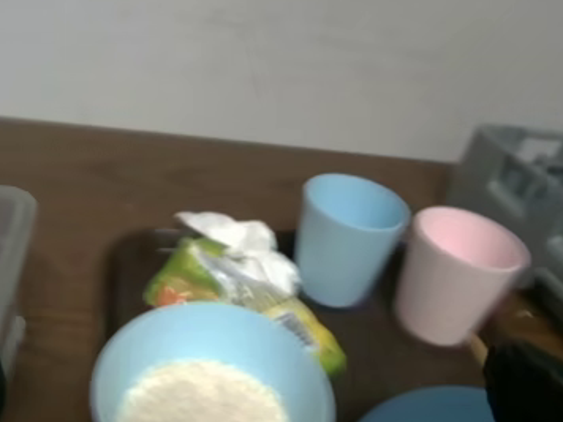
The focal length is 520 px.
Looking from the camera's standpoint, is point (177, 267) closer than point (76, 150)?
Yes

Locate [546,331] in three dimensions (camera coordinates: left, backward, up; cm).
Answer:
(-21.8, -44.3, -9.9)

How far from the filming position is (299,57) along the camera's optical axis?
0.593m

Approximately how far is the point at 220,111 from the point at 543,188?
0.350 metres

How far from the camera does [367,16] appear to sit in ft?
1.913

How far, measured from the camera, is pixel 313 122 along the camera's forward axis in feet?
2.109

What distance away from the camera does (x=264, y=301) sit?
0.346 m

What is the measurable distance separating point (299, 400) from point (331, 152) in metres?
0.426

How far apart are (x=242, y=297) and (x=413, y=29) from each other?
1.373 ft

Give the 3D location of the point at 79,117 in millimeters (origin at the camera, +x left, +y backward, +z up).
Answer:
(235, -578, 108)

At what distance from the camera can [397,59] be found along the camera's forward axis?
24.36 inches

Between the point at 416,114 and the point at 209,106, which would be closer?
the point at 209,106

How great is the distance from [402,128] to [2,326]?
55.0 cm

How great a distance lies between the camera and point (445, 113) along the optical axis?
673 mm

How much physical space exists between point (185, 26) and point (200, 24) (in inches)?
0.62

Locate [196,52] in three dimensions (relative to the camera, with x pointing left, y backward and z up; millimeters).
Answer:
(96, -565, 178)

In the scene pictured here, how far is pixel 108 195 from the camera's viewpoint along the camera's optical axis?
47.1 centimetres

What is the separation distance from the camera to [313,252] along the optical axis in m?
0.376

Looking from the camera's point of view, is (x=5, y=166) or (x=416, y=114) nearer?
(x=5, y=166)

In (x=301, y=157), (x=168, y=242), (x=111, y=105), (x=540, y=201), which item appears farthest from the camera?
(x=301, y=157)

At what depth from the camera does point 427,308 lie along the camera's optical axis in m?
0.373

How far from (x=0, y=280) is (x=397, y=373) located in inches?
10.14

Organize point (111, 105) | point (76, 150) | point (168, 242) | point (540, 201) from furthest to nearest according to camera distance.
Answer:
point (111, 105) > point (76, 150) > point (540, 201) > point (168, 242)
